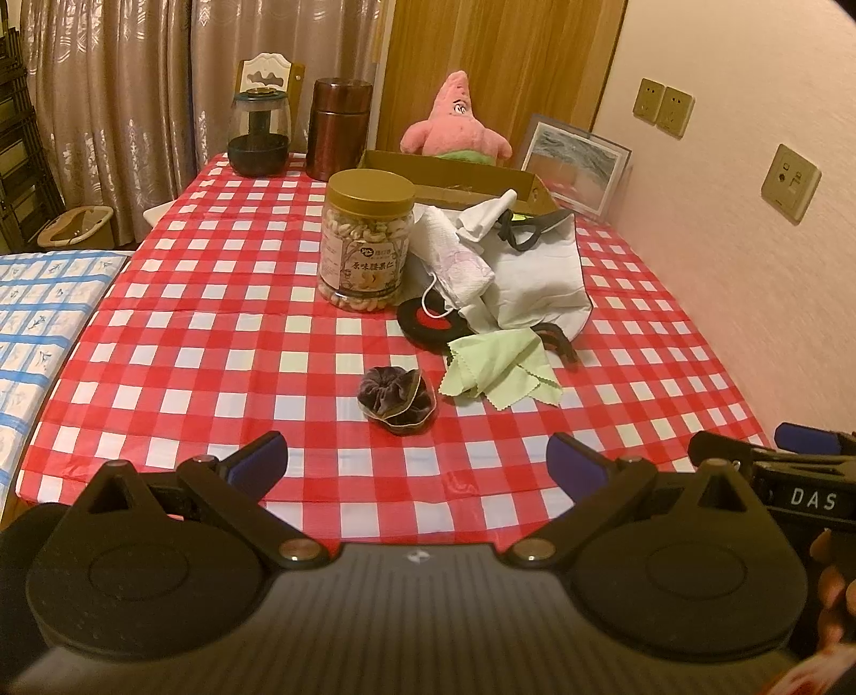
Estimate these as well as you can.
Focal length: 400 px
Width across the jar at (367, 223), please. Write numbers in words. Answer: Ninety-one millimetres
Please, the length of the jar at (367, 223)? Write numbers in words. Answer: One hundred fifty-seven millimetres
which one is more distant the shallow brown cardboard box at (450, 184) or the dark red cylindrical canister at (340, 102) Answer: The shallow brown cardboard box
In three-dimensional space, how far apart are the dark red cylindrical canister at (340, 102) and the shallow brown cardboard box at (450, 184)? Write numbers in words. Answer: Two hundred sixty millimetres
